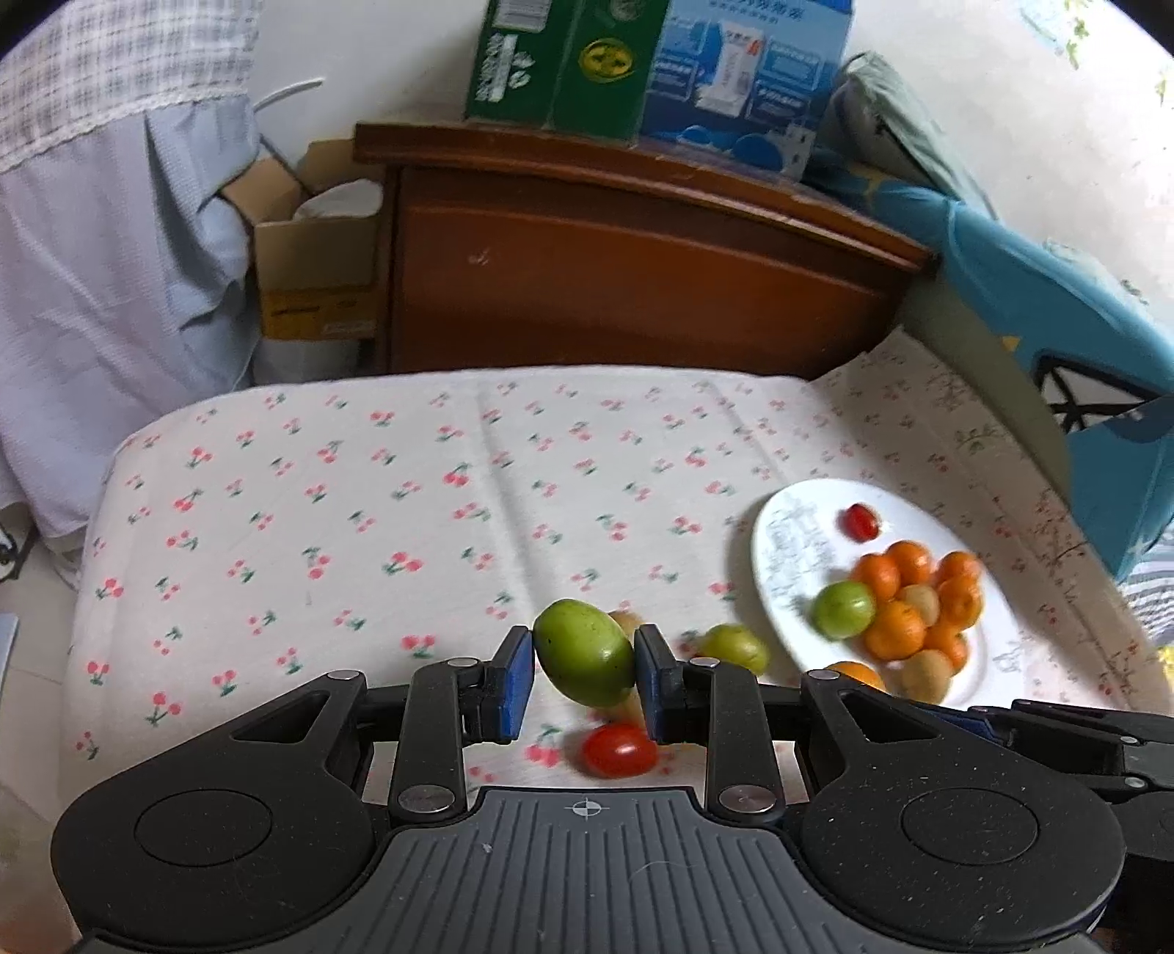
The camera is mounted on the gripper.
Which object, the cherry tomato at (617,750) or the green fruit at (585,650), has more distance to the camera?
cherry tomato
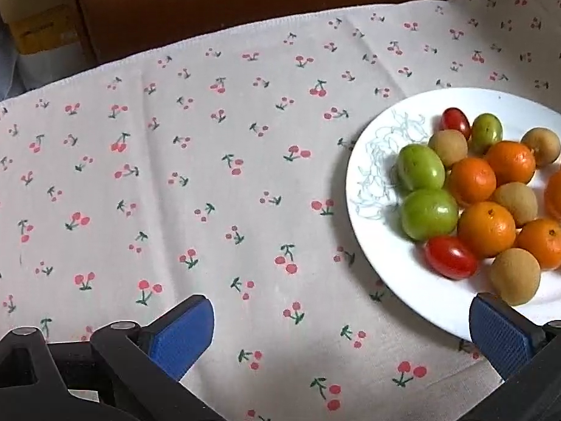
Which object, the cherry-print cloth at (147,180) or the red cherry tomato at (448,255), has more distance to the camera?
cherry-print cloth
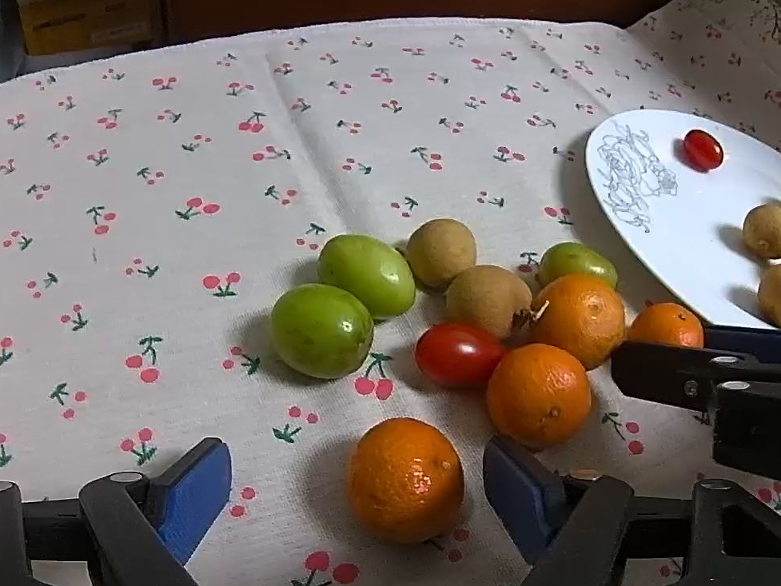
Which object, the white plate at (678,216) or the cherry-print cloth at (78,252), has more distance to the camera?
white plate
